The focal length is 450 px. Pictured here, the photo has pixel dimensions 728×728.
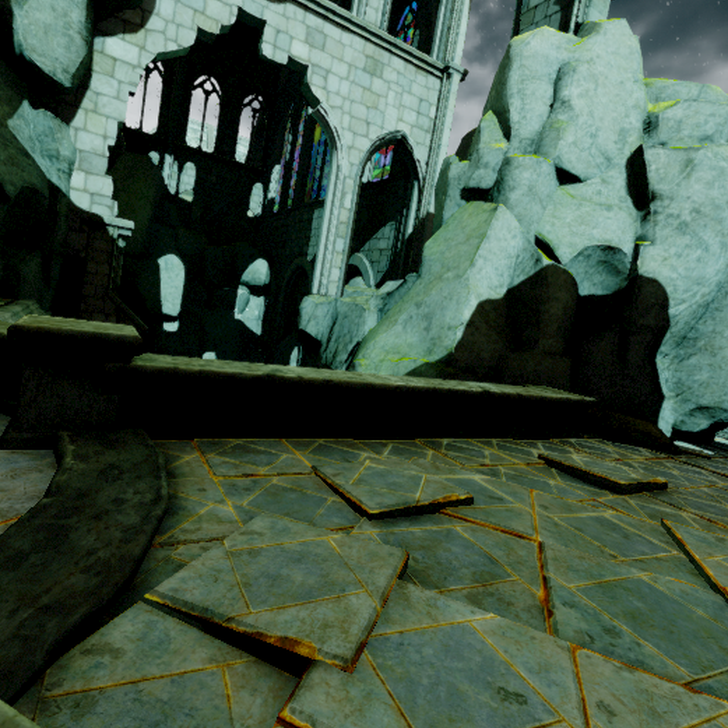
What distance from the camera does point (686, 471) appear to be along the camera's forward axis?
6949 mm

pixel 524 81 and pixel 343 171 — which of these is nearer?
pixel 524 81

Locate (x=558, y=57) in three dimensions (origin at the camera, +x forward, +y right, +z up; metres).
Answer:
(8.89, 3.87, 6.16)

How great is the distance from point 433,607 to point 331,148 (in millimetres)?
12153

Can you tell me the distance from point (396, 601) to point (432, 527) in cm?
115

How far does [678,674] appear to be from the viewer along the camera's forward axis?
2.27m

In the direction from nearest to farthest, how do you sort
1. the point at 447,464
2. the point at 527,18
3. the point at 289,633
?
the point at 289,633
the point at 447,464
the point at 527,18

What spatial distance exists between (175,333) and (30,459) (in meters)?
20.9

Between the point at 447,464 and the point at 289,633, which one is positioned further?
the point at 447,464

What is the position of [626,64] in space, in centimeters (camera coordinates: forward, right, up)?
(904, 529, 607)

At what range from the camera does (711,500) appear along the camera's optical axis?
5505 millimetres

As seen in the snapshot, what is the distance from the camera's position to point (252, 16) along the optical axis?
10359 millimetres

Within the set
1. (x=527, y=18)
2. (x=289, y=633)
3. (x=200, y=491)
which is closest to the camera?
(x=289, y=633)

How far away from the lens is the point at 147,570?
2.32m

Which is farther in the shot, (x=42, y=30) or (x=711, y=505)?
(x=42, y=30)

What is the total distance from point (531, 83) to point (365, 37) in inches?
215

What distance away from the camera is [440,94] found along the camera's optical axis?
13.2m

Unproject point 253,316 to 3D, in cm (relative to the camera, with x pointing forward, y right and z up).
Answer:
(2461, -623, 270)

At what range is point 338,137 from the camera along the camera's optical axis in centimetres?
1191

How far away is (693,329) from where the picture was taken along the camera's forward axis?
8.89m

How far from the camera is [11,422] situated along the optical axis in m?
3.98

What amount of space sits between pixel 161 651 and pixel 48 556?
0.83 m

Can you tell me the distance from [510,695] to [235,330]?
2272 centimetres
